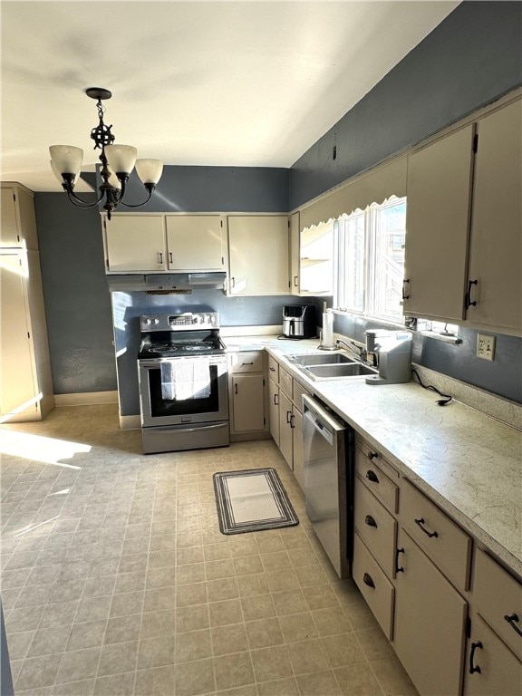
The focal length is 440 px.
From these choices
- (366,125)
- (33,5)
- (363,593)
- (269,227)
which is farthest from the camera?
(269,227)

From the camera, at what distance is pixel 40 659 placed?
70.8 inches

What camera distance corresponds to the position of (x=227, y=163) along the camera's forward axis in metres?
3.97

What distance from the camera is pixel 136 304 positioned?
4227mm

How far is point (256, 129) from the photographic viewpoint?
3016 mm

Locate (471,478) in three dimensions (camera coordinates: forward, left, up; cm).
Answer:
(135, -65, -41)

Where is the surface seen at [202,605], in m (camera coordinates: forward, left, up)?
(2.07, 0.28, -1.23)

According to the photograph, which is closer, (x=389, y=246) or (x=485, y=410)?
(x=485, y=410)

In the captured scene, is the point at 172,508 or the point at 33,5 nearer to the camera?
the point at 33,5

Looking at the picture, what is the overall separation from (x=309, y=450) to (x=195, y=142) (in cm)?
242

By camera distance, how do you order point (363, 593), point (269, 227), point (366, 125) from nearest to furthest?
point (363, 593) → point (366, 125) → point (269, 227)

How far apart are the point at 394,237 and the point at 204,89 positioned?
1.42m

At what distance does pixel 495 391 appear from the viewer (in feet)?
5.99

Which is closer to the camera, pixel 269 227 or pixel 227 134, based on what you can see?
pixel 227 134

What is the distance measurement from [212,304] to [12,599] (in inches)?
114

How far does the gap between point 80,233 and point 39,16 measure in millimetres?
3512

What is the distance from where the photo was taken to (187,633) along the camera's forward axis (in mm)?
1911

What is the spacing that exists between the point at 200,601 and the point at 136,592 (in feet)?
1.10

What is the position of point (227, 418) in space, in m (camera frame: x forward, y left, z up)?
(3.84, 0.29, -0.62)

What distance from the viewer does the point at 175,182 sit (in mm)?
3975

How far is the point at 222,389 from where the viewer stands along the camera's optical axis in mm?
3797

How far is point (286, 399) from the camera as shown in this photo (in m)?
3.21

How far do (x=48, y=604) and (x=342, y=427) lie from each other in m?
1.65
